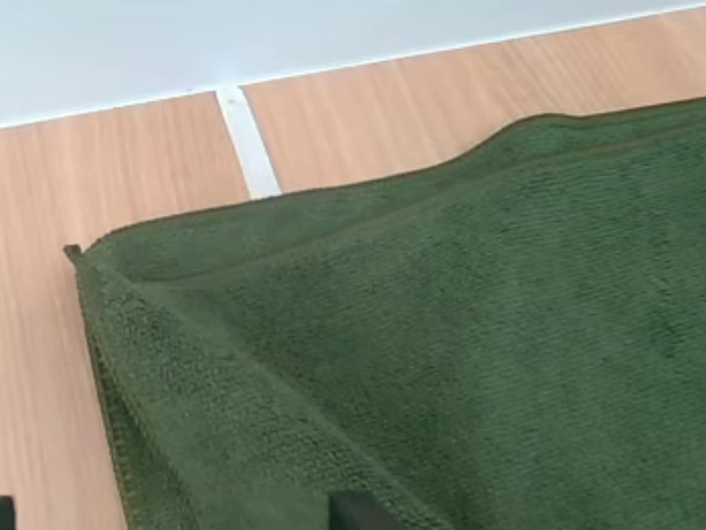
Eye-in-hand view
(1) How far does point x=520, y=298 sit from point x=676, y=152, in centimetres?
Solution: Measured point to point, point x=676, y=152 and point x=520, y=298 are 10.0 centimetres apart.
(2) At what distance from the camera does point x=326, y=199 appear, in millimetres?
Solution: In this image, the depth of point x=326, y=199 is roughly 305 millimetres.
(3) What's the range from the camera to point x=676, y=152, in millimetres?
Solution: Point x=676, y=152 has a depth from the camera of 340 millimetres.
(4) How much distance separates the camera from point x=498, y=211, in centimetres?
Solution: The depth of point x=498, y=211 is 31.4 centimetres.
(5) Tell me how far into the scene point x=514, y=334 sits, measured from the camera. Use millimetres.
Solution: The range from the camera to point x=514, y=334 is 289 millimetres.
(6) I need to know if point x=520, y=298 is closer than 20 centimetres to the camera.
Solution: No.
